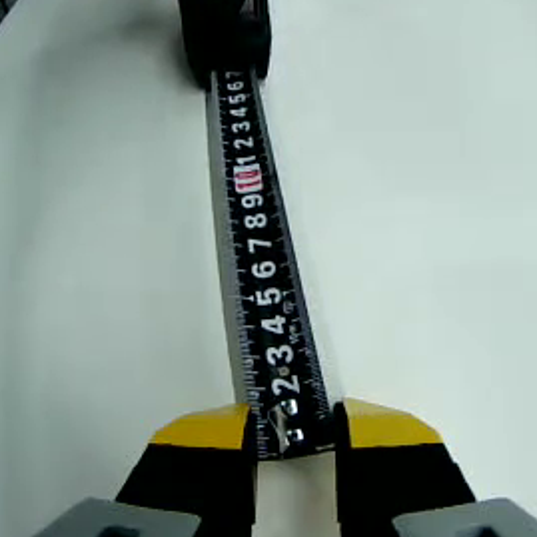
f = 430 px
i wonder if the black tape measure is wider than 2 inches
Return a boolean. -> False
